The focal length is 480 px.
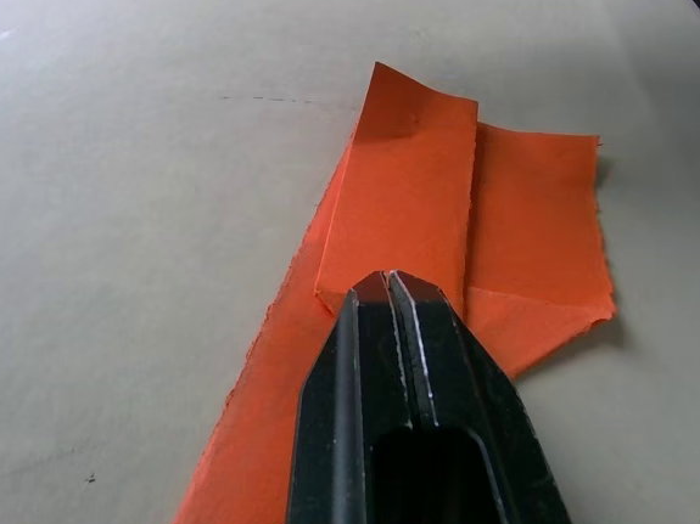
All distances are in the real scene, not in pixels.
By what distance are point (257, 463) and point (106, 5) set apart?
0.215 metres

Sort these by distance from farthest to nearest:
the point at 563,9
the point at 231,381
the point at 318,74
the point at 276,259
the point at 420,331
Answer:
the point at 563,9 > the point at 318,74 > the point at 276,259 > the point at 231,381 > the point at 420,331

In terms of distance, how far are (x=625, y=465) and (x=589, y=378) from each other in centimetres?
1.7

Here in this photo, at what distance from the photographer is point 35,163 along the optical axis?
0.448 ft

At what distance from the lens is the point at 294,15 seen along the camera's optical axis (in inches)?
8.05

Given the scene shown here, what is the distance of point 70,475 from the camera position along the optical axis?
0.271ft

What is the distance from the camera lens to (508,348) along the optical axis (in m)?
0.099

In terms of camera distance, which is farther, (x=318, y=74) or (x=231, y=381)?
(x=318, y=74)

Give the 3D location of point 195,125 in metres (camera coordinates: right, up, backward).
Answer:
(-0.049, 0.043, -0.150)

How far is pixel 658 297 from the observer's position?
112 millimetres

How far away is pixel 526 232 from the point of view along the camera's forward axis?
0.123 m

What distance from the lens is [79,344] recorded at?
0.326 ft

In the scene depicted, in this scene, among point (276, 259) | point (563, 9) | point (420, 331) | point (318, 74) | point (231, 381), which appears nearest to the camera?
point (420, 331)

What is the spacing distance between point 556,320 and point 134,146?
0.126m

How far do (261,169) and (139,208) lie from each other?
0.034 metres

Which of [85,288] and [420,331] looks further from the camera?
[85,288]

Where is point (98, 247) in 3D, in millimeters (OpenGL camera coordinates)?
(-62, 4, -117)

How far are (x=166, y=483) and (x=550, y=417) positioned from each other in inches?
2.82

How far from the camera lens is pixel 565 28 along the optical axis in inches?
8.22

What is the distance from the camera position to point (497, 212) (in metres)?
0.127

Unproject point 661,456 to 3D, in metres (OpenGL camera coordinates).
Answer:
(0.058, -0.037, -0.089)

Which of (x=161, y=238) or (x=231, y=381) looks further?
(x=161, y=238)

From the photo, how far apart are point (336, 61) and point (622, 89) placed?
10.7 centimetres
